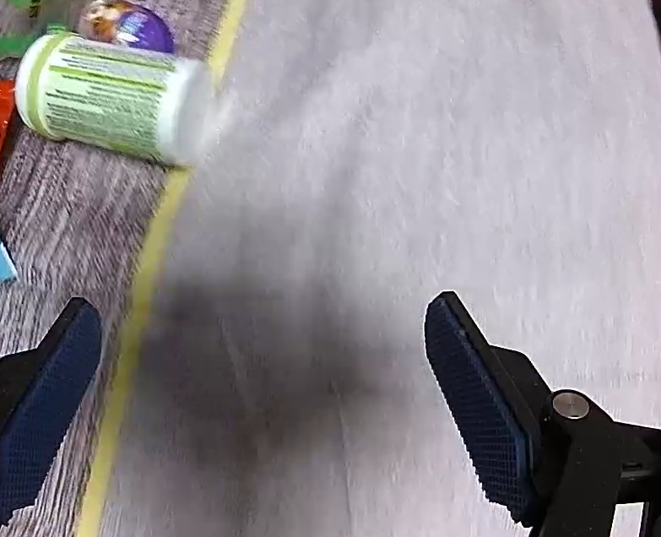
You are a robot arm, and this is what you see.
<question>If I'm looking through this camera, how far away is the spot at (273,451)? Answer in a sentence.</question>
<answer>In this image, the depth of the spot at (273,451) is roughly 21cm.</answer>
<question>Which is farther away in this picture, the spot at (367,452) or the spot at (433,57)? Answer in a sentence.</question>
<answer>Of the spot at (367,452) and the spot at (433,57), the one farther from the camera is the spot at (433,57).</answer>
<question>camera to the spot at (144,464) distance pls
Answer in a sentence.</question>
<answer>The z-distance from the camera to the spot at (144,464) is 21cm.</answer>
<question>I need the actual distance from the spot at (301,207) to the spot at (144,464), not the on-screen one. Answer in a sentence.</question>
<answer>The direct distance between the spot at (301,207) and the spot at (144,464) works out to 14cm.</answer>
